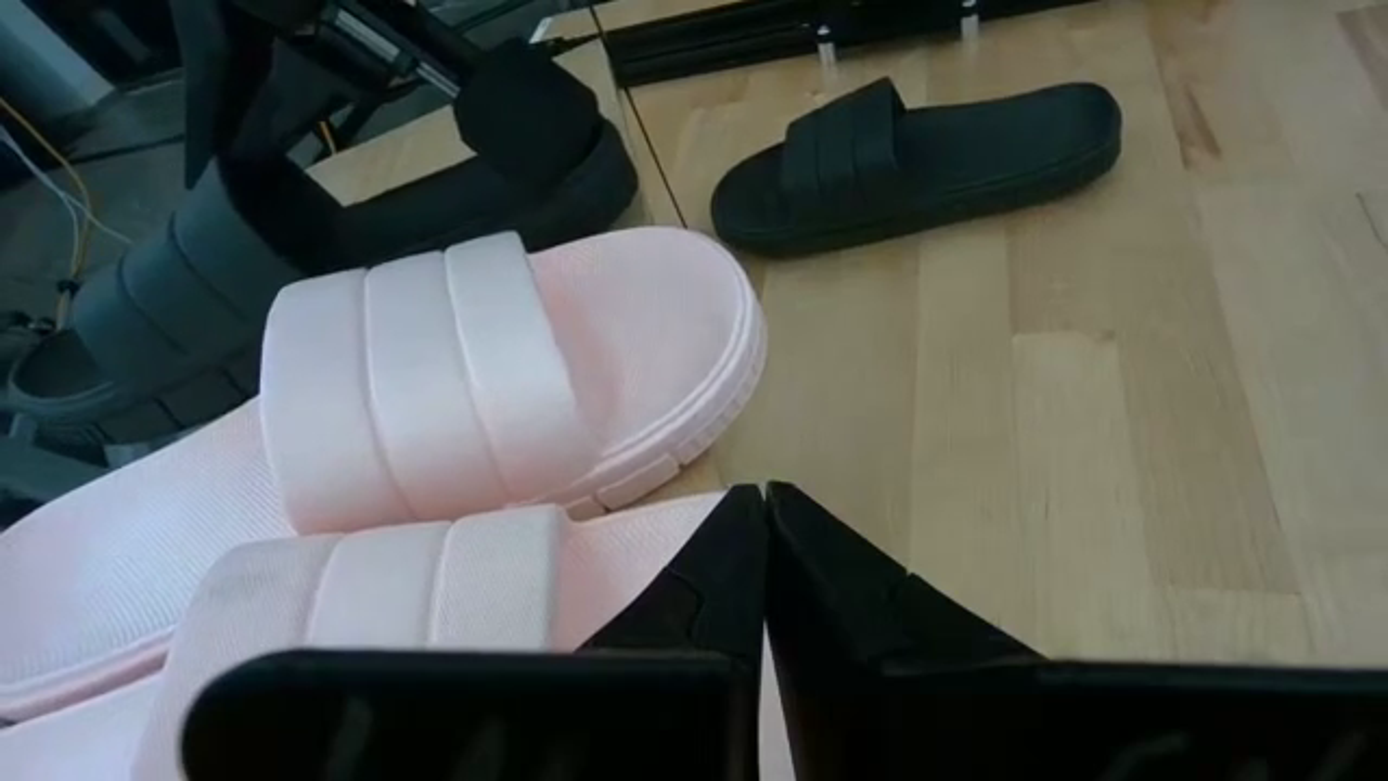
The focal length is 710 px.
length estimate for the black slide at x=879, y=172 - 23.5 cm
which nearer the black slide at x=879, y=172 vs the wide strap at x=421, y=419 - The wide strap
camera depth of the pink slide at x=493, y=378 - 17.0 cm
